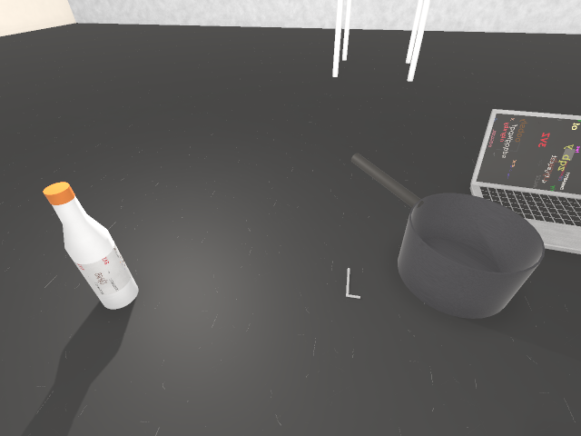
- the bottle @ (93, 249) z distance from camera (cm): 44.6
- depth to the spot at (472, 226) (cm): 60.3
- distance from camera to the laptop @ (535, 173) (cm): 74.1
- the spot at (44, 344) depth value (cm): 48.0
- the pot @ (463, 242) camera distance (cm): 63.2
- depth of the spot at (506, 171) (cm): 75.6
